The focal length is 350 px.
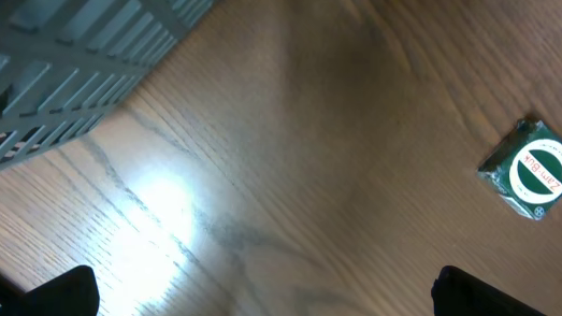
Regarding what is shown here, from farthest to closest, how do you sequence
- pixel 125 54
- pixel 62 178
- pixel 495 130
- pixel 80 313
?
pixel 495 130
pixel 62 178
pixel 125 54
pixel 80 313

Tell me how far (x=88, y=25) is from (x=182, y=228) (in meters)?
0.23

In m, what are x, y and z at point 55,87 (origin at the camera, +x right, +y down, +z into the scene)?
(-0.096, -0.030, 0.143)

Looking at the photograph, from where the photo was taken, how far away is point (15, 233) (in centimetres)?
30.2

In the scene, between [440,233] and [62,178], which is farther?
[440,233]

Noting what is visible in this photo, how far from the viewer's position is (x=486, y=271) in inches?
13.64

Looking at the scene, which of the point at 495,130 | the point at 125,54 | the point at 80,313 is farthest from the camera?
the point at 495,130

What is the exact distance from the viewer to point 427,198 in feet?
1.09

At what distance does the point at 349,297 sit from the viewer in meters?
0.34

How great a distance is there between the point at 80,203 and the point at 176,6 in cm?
21.2

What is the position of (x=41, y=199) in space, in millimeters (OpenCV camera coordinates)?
(-216, 37, 300)

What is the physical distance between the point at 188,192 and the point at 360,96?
0.18 metres

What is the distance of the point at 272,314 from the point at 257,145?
0.538ft

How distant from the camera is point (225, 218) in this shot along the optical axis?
317 millimetres

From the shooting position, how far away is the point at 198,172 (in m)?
0.31

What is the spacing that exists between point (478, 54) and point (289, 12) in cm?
17.2

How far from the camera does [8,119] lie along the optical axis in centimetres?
13.1

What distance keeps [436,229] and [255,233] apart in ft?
0.56

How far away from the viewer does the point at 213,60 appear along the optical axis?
29.9cm

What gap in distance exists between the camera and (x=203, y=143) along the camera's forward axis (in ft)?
1.01

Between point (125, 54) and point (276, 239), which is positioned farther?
point (276, 239)

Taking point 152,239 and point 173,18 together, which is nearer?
point 173,18

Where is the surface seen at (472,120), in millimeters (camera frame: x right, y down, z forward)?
(174, -34, 326)
